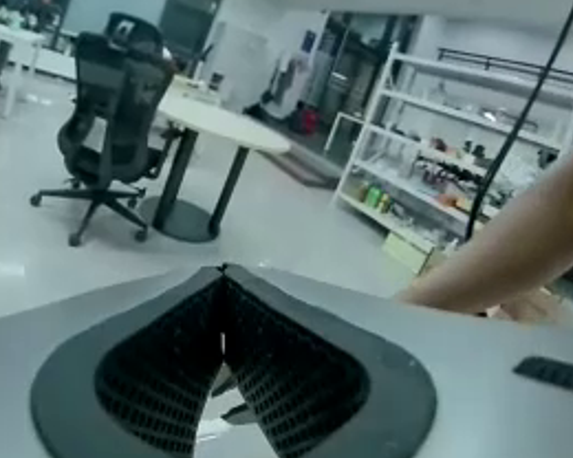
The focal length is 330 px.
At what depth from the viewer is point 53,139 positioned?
243.0 centimetres

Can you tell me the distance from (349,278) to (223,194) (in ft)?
3.624

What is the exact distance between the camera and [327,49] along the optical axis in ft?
17.458

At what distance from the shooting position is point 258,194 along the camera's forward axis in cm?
347.9

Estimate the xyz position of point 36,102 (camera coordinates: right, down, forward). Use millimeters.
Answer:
(-2852, -1264, 2944)

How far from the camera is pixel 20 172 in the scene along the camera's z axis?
179.1cm

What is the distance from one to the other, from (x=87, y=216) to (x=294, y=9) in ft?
17.182

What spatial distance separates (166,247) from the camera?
1.977 meters

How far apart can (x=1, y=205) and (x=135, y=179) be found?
803mm

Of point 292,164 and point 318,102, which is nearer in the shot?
point 292,164

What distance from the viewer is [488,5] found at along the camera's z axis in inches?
131.30

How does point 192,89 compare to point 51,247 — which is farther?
point 192,89

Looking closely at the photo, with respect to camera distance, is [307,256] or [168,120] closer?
[168,120]

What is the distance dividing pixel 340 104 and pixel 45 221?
545.0cm

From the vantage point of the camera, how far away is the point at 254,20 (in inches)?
190.69

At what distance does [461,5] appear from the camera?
363.0cm

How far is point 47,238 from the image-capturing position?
149.5 cm

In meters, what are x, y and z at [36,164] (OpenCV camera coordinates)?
(-1.786, -0.349, 1.980)

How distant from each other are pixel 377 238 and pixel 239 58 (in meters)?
3.610

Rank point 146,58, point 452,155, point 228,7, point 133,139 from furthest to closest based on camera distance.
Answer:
point 228,7
point 452,155
point 133,139
point 146,58

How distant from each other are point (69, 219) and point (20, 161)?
74.6 centimetres

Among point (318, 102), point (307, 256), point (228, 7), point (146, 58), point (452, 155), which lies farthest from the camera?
point (318, 102)

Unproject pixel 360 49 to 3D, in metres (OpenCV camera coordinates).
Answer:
(1.476, -3.137, 5.519)
